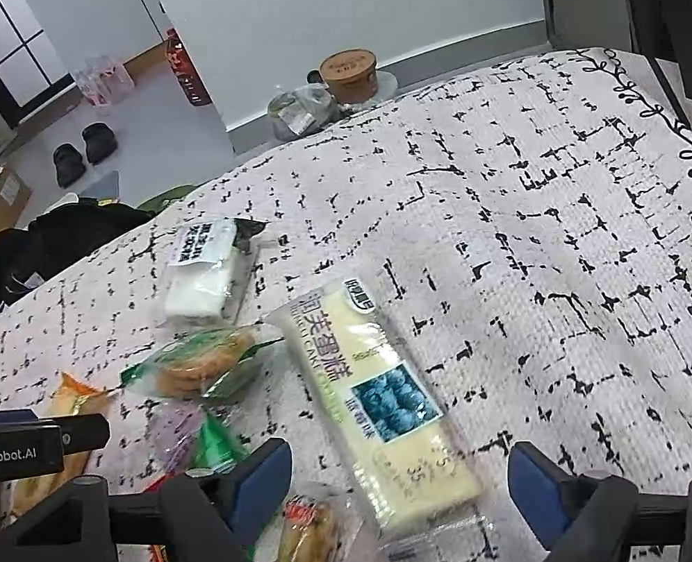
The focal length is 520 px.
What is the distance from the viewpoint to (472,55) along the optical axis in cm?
129.3

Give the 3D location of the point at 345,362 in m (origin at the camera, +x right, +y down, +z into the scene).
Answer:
(0.000, 0.034, 0.214)

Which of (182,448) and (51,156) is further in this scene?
(51,156)

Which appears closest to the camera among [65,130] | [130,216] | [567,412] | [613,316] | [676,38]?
[567,412]

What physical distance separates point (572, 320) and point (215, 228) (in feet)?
0.680

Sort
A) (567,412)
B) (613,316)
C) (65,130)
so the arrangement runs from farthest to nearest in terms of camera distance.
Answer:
(65,130) > (613,316) > (567,412)

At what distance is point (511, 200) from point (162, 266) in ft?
0.774

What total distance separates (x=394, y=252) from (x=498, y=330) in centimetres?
7.8

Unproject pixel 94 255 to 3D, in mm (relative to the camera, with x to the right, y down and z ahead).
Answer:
(-218, -25, 413)

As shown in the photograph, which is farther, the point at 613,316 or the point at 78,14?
the point at 78,14

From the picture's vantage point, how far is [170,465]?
0.735 ft

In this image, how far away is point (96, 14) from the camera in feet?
6.521

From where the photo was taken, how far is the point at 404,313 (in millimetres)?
252

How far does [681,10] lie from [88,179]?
1.819 metres

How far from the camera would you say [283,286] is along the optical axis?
0.969ft

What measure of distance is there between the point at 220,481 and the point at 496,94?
0.310 m

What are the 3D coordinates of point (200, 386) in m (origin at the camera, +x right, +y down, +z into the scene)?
(-0.069, 0.048, 0.236)

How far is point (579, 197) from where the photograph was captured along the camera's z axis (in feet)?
0.826

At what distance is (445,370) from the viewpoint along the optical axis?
0.734 ft

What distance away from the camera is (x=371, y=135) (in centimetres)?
34.9

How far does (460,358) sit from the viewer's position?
22.1cm

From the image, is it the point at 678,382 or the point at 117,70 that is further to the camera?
the point at 117,70

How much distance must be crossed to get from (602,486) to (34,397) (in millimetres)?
388
